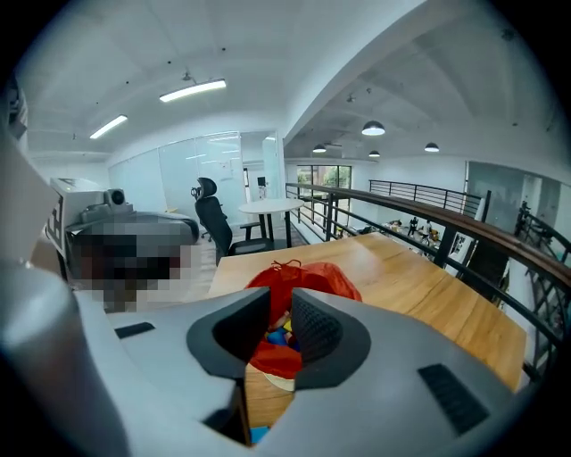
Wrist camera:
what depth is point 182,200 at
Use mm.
Along the camera's viewing axis, point 182,200 is 2973 millimetres out.

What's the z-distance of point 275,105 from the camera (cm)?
The estimated depth of point 275,105 from the camera is 262.8 centimetres.

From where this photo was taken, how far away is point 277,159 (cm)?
In this image, the depth of point 277,159 is roughly 323.5 centimetres.

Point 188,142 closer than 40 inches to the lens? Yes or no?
no

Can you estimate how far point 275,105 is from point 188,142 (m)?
Point 188,142 and point 275,105 are 2.270 metres apart.

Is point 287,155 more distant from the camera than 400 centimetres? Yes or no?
yes

